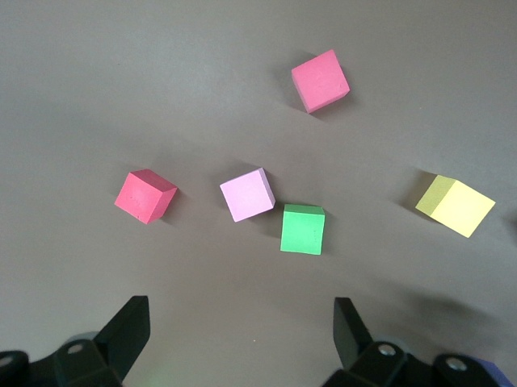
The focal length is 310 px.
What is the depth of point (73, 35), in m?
0.510
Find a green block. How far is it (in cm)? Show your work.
Position in the image: (304, 221)
Edges: (283, 227), (322, 231)
Size in pixels = √((322 - 283)² + (231 - 227)²) = 39 px
Actual size ≈ 5.8 cm
Distance from the camera = focal length × actual size / size in pixels = 310 × 5.8 / 39 = 46.1 cm
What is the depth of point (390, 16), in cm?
45.0
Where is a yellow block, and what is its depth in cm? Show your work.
Position in the image: (455, 205)
Edges: (443, 224), (466, 185)
Size in pixels = √((466 - 443)² + (224 - 185)²) = 45 px
Actual size ≈ 6.0 cm
Distance from the camera = focal length × actual size / size in pixels = 310 × 6.0 / 45 = 41.3 cm
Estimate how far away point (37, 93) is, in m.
0.535
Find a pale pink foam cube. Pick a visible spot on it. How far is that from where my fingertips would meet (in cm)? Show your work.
Where the fingertips would meet: at (241, 315), depth ≈ 16.4 cm
Pale pink foam cube: at (320, 81), depth ≈ 42.1 cm
Ahead = object depth - fingertip depth = 42.1 - 16.4 = 25.7 cm
Right of the fingertips ≈ 9.0 cm
Down from the fingertips ≈ -21.9 cm
Distance = √(ahead² + right² + down²) = √(25.7² + 9.0² + (-21.9)²) = 34.9 cm
